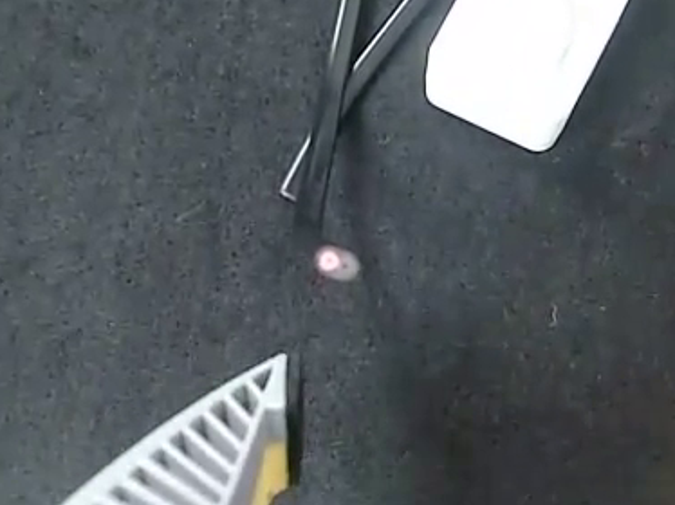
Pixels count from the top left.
### What is the depth value of the surface at (480,496)? I need it in cm. Just the number.
15.7

### Can you measure the surface at (419,40) to the surface at (444,275)? I need it in cm. Just the number.
5.2

### Camera distance of the surface at (262,42)? I need it in cm. Just the number.
18.1

### Find the depth of the surface at (235,119). I need it in cm. Just the number.
17.8

### Depth to the surface at (313,105), please. I need it in cm. Just the number.
17.7

### Camera distance of the surface at (314,278)? I need it in cm. Just the number.
16.9

